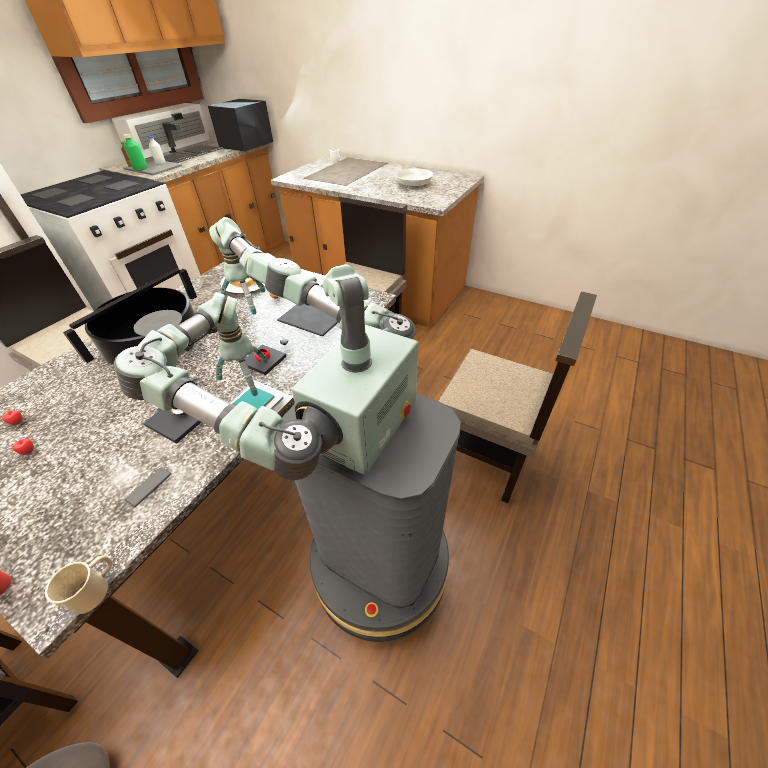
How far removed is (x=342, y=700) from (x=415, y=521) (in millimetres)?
941

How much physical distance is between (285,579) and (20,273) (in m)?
2.050

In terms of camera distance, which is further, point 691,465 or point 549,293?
point 549,293

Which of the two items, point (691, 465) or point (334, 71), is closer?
point (691, 465)

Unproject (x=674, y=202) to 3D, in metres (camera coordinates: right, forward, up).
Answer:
(1.774, 2.378, 1.108)

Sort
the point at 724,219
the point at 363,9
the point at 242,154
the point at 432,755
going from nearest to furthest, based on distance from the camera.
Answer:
1. the point at 432,755
2. the point at 724,219
3. the point at 363,9
4. the point at 242,154

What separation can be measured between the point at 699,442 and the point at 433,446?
80.89 inches

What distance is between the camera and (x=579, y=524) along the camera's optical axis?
1.848 meters

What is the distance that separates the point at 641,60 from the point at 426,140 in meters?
1.319

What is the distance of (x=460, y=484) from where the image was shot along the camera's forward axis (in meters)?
2.015

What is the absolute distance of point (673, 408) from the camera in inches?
92.86

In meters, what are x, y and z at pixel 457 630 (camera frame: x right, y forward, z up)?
(0.292, 1.545, -0.978)

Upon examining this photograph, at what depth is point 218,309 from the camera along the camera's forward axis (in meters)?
0.989

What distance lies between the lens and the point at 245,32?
301.9cm

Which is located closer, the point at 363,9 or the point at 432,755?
the point at 432,755

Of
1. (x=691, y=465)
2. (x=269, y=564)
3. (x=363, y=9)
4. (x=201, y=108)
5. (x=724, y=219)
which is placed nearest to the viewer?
(x=269, y=564)

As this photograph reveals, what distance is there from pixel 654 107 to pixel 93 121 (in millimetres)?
3731

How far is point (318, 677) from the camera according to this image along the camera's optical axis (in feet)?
4.744

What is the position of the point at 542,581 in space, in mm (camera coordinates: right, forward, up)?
(679, 1669, -847)

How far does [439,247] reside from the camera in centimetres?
257.3

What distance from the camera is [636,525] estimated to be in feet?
6.032

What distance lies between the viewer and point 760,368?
8.518 feet

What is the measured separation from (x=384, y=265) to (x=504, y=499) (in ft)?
5.224
